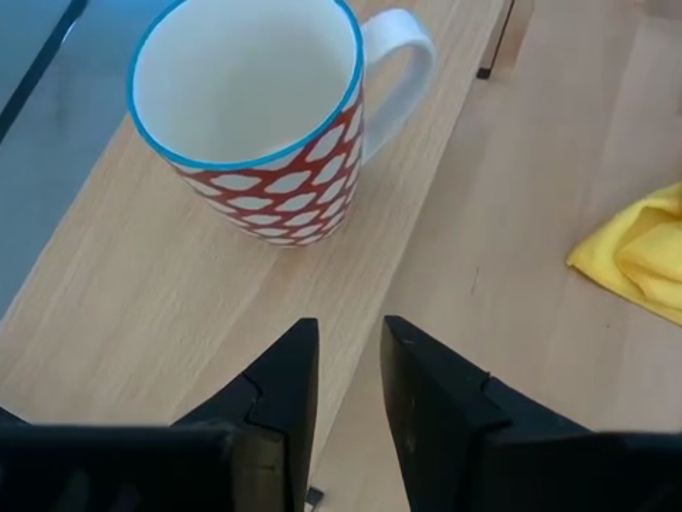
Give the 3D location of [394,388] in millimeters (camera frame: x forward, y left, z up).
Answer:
(92, -10, -27)

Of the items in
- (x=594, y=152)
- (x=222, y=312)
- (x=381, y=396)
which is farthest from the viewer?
(x=594, y=152)

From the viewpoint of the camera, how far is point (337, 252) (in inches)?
9.69

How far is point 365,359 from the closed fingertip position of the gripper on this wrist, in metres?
0.273

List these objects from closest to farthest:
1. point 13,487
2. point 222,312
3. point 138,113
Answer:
1. point 13,487
2. point 138,113
3. point 222,312

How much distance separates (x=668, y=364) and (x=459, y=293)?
15.7 cm

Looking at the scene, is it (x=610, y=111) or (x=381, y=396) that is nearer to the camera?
(x=381, y=396)

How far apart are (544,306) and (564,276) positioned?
0.099 ft

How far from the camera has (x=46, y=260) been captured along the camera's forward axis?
0.840 feet

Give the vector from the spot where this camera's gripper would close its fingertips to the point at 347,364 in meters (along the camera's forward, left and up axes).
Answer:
(0.117, -0.001, -0.033)

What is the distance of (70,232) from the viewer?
261 millimetres

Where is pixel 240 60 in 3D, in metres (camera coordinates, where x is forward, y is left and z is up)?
(0.178, 0.039, 0.076)

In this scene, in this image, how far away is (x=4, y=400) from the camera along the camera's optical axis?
0.768 feet

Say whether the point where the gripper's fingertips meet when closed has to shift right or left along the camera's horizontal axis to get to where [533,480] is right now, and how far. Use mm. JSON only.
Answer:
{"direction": "right", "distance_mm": 17}

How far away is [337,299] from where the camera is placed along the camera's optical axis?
23.8 cm

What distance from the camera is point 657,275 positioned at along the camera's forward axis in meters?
0.360

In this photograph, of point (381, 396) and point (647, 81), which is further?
point (647, 81)

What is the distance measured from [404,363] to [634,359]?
0.347 m

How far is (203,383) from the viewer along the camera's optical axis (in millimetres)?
229

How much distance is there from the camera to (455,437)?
66mm

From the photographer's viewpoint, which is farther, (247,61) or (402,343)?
(247,61)

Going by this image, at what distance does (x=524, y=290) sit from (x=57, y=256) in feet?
1.112

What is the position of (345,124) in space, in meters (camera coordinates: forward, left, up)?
(0.158, -0.001, 0.045)

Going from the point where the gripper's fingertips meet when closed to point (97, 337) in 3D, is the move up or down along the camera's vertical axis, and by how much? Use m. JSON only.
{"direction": "down", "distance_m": 0.024}

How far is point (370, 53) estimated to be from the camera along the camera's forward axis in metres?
0.168

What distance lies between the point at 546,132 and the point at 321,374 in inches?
12.76

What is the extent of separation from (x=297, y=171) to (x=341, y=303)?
0.317ft
